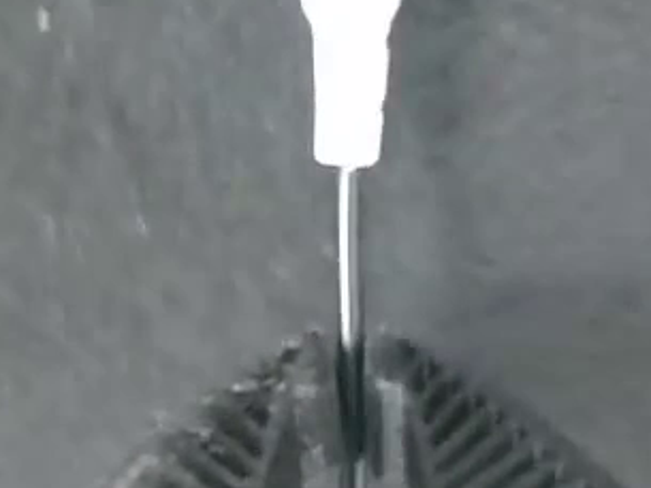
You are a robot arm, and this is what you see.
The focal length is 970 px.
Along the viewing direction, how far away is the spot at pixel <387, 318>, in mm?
approximately 146 millimeters
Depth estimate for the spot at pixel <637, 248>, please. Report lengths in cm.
approximately 13.9 centimeters
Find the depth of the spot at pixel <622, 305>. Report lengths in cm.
approximately 14.3 centimeters
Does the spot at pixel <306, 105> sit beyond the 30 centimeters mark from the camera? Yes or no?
no
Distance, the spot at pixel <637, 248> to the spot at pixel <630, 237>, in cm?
approximately 0.2 centimeters
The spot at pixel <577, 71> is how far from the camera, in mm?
approximately 129 millimeters
